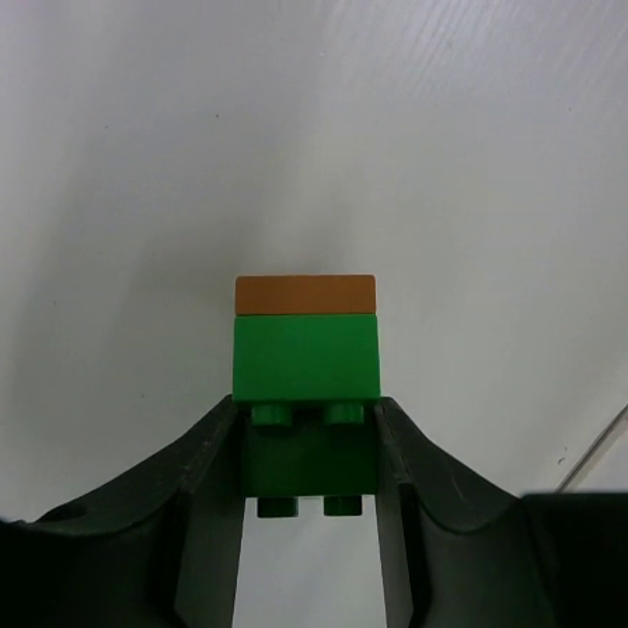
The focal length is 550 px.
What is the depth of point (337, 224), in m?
0.16
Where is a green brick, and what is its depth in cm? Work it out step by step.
Position in the image: (292, 358)
Edge pixels: (234, 360), (377, 358)
Size in the image = sqrt((377 - 234)^2 + (360 - 358)^2) = 143 px
Actual size ≈ 3.2 cm
Distance = focal length * actual size / size in the image = 550 * 3.2 / 143 = 12.3 cm
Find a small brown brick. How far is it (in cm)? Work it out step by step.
Position in the image: (261, 295)
Edge pixels: (236, 295), (374, 295)
Size in the image = 374 - 236 = 138 px
Actual size ≈ 3.2 cm
Distance = focal length * actual size / size in the image = 550 * 3.2 / 138 = 12.8 cm
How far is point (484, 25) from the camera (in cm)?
14.2
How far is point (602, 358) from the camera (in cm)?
21.8
